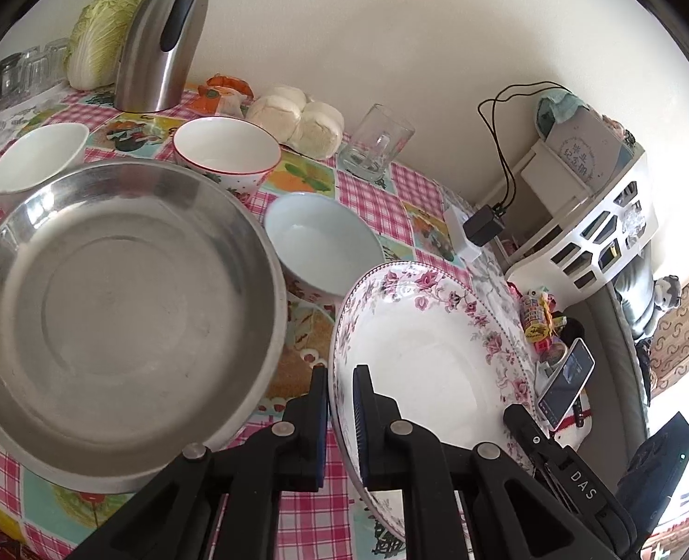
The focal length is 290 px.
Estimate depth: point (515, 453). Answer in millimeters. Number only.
151
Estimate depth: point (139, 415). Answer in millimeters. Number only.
115
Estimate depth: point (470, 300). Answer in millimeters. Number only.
196
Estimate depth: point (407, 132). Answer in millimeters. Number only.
393
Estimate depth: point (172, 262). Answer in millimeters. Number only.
183
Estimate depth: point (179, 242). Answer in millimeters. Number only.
193
